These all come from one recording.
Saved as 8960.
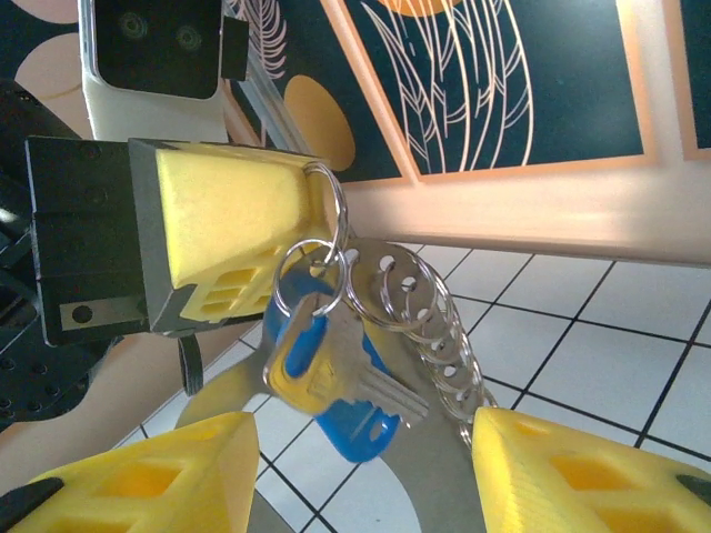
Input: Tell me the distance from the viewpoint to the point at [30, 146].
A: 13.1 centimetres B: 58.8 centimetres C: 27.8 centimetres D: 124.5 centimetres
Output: A: 13.1 centimetres
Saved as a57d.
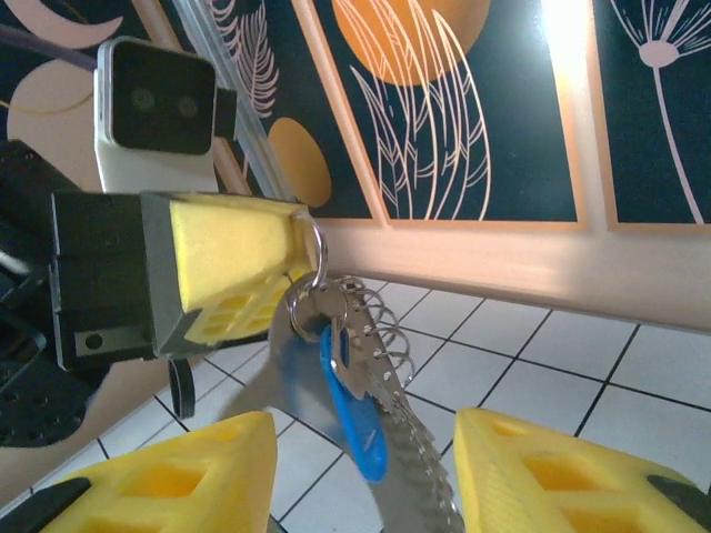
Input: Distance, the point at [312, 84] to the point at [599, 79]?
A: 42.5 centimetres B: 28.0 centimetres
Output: A: 42.5 centimetres
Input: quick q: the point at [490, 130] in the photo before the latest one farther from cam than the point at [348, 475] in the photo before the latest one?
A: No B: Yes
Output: B: Yes
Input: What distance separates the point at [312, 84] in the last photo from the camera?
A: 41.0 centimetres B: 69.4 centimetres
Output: B: 69.4 centimetres
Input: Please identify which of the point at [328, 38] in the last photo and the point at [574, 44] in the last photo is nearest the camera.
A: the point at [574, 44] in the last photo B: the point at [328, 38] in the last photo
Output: A: the point at [574, 44] in the last photo
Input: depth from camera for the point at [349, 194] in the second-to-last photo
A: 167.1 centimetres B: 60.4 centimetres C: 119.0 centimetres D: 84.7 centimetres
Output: D: 84.7 centimetres
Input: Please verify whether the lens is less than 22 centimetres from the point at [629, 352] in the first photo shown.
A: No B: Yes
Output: A: No
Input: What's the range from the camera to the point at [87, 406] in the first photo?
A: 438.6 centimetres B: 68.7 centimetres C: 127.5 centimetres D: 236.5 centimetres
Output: B: 68.7 centimetres
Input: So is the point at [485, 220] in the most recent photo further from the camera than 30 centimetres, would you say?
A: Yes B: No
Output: A: Yes
